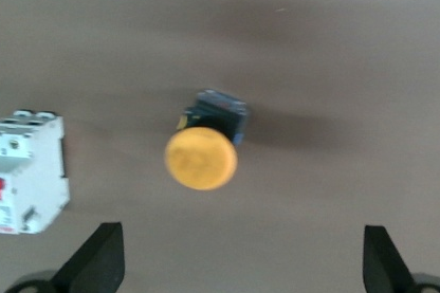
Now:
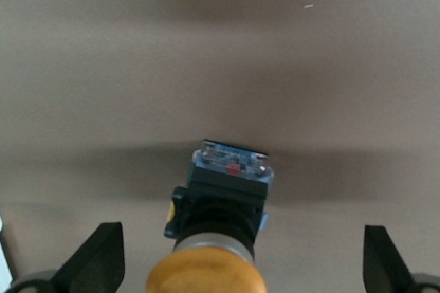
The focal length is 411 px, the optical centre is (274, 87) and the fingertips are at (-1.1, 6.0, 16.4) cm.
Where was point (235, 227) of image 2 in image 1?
[221, 129]
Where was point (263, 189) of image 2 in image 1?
[242, 119]
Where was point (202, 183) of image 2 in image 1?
[202, 108]
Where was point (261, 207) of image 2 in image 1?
[239, 128]
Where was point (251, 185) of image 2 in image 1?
[233, 115]
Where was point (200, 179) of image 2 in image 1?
[201, 106]
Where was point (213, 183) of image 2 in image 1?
[209, 109]
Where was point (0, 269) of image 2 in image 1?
[58, 163]
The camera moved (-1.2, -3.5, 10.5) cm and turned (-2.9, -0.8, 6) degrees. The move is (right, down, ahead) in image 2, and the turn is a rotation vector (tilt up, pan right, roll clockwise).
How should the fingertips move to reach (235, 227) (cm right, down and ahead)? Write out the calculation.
Match in image 1: (221, 129)
Lens distortion: small
Without the rotation = (221, 129) rotated by (2.9, 0.8, -6) degrees = (231, 113)
Disparity in y = 113 − 227 = -114 px
Pixels from centre = 113 − 87 = 26 px
Depth = (focal length × move down − pixels from centre × move ahead) / disparity = (411 × (-3.5) − 26 × 10.5) / (-114) = (-1438.5 − 273) / (-114) = -1711.5 / (-114) = 15.0 cm
Right of the camera = (x − centre x) × depth / focal length = (235 − 274) × 15.0 / 411 = -1.4 cm
Down from the camera = (y − centre y) × depth / focal length = (227 − 87) × 15.0 / 411 = 5.1 cm
From the fingertips = (right, down, depth) − fingertips = (-1.4, 5.1, 15.0) − (-1.1, 6.0, 16.4) = (-0.3, -0.9, -1.4) cm
Between the fingers? yes
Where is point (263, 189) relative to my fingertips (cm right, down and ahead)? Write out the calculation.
Match in image 1: (242, 119)
Lens distortion: small
Without the rotation = (242, 119) rotated by (2.9, 0.8, -6) degrees = (250, 101)
Disparity in y = 101 − 189 = -88 px
Pixels from centre = 101 − 87 = 14 px
Depth = (focal length × move down − pixels from centre × move ahead) / disparity = (411 × (-3.5) − 14 × 10.5) / (-88) = (-1438.5 − 147) / (-88) = -1585.5 / (-88) = 18.0 cm
Right of the camera = (x − centre x) × depth / focal length = (263 − 274) × 18.0 / 411 = -0.5 cm
Down from the camera = (y − centre y) × depth / focal length = (189 − 87) × 18.0 / 411 = 4.5 cm
From the fingertips = (right, down, depth) − fingertips = (-0.5, 4.5, 18.0) − (-1.1, 6.0, 16.4) = (0.6, -1.5, 1.6) cm
Between the fingers? no
